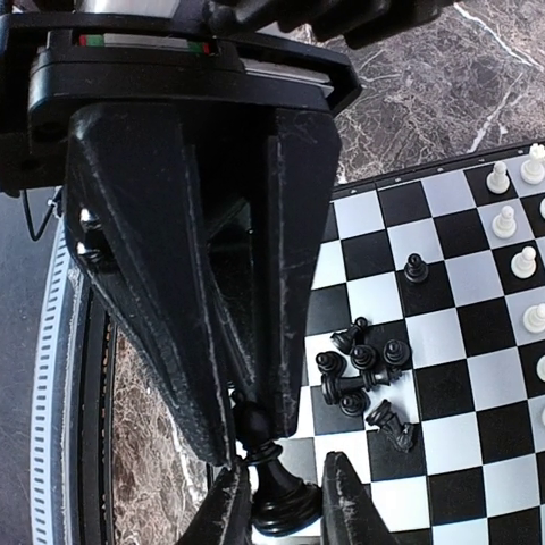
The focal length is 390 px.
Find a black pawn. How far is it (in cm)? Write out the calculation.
Pixel: (344, 340)
Endpoints: (336, 348), (365, 320)
Apparent size = √((365 - 336)² + (348 - 320)²) = 40 px
Real size ≈ 2.5 cm
Depth = focal length × real size / apparent size = 390 × 2.5 / 40 = 24.4 cm
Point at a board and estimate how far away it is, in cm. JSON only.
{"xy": [472, 485], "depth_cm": 17.7}
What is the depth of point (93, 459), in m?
0.29
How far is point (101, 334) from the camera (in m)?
0.34
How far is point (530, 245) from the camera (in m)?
0.21
